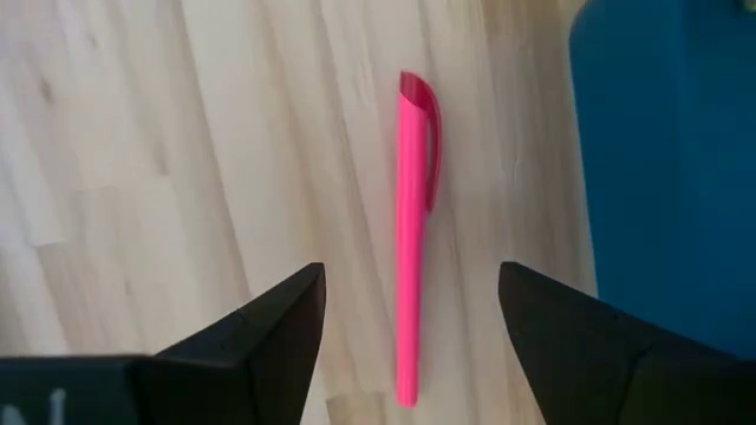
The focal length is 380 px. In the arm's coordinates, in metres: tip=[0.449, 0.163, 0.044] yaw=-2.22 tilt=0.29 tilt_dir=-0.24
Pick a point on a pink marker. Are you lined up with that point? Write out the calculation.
Pink marker: at (414, 237)
Spot straight below the gripper: (420, 254)
Offset right in the picture: about -0.002 m
Offset up in the picture: about 0.007 m
Picture right, in the arm's axes = (cos(yaw), sin(yaw)) = (cos(-2.22), sin(-2.22)) = (-0.605, -0.797)
Picture up, in the arm's axes = (-sin(yaw), cos(yaw)) = (0.797, -0.605)
Move = offset right * picture right + offset up * picture up = -0.002 * (-0.605, -0.797) + 0.007 * (0.797, -0.605) = (0.007, -0.003) m
New position = tip + move = (0.449, 0.163) + (0.007, -0.003) = (0.456, 0.160) m
Length of the move = sqrt(0.007^2 + (-0.003)^2) = 0.008 m
Lined up (within 0.02 m)? 0.008 < 0.02, so yes
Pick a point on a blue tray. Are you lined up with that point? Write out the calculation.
Blue tray: at (673, 155)
Spot straight below the gripper: (420, 254)
Offset right in the picture: about 0.098 m
Offset up in the picture: about 0.039 m
Picture right, in the arm's axes = (cos(yaw), sin(yaw)) = (cos(-2.22), sin(-2.22)) = (-0.605, -0.797)
Picture up, in the arm's axes = (-sin(yaw), cos(yaw)) = (0.797, -0.605)
Move = offset right * picture right + offset up * picture up = 0.098 * (-0.605, -0.797) + 0.039 * (0.797, -0.605) = (-0.028, -0.102) m
New position = tip + move = (0.449, 0.163) + (-0.028, -0.102) = (0.421, 0.061) m
Length of the move = sqrt((-0.028)^2 + (-0.102)^2) = 0.106 m
Lined up (within 0.02 m)? 0.106 >= 0.02, so no
